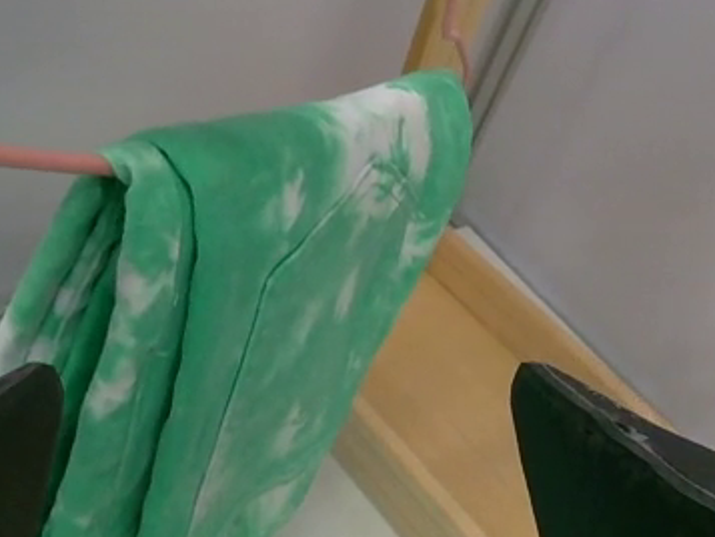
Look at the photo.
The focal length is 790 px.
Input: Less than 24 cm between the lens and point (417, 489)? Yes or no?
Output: no
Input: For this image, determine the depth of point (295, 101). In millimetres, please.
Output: 711
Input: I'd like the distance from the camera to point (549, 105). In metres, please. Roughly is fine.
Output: 0.80
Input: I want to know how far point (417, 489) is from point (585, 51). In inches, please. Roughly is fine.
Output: 18
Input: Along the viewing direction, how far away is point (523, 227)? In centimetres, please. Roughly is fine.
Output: 85
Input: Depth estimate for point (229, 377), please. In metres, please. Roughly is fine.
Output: 0.25
